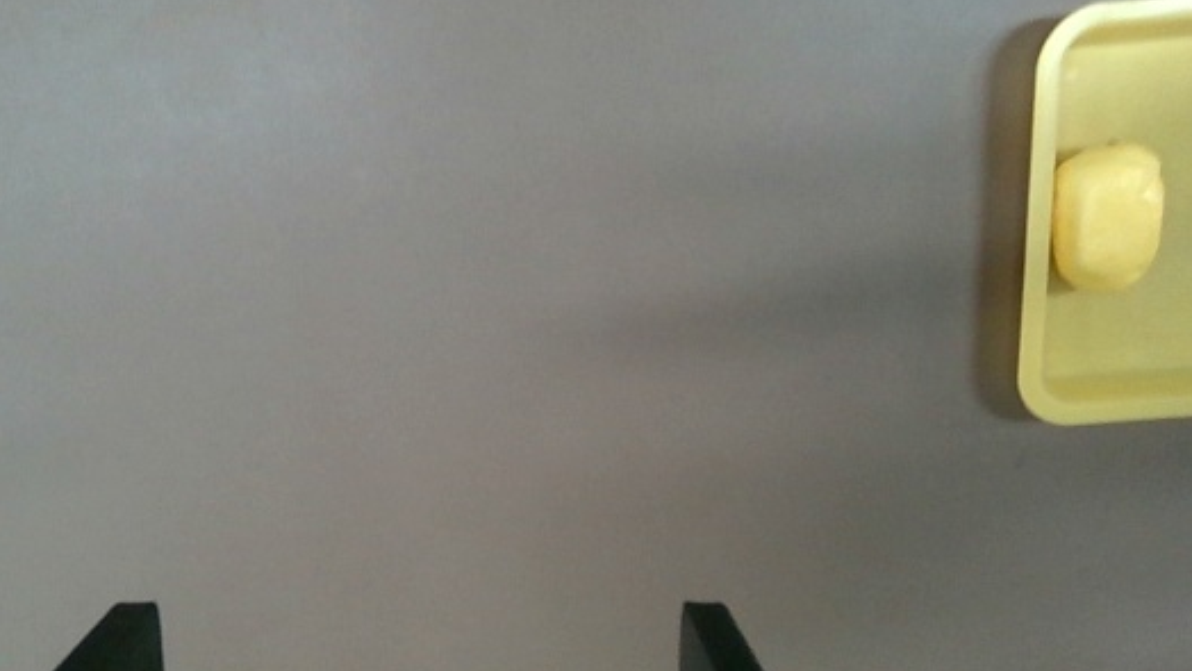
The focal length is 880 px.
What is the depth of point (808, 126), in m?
0.548
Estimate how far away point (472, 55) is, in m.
0.548
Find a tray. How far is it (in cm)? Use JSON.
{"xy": [1111, 387], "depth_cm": 56.9}
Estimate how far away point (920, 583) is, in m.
0.610
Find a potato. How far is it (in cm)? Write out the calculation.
Location: (1111, 217)
Edge pixels: (1107, 146), (1107, 290)
Apparent span = 290 - 146 = 144 px
Real span ≈ 8.7 cm
Distance = focal length · real span / apparent span = 880 · 8.7 / 144 = 53.2 cm
